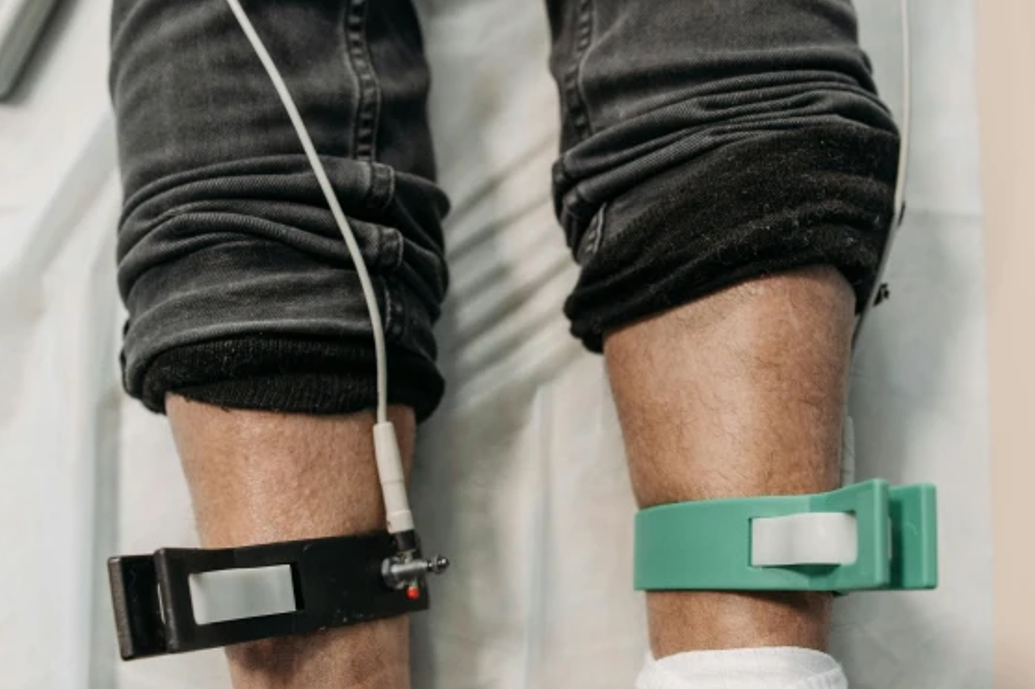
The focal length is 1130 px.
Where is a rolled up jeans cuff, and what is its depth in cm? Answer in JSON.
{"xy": [736, 223], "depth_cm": 49.5}
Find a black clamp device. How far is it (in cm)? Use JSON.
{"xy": [262, 591], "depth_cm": 47.3}
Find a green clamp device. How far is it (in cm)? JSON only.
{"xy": [794, 543], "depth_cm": 47.0}
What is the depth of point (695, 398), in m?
0.52
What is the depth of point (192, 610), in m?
0.46
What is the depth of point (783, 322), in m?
0.51
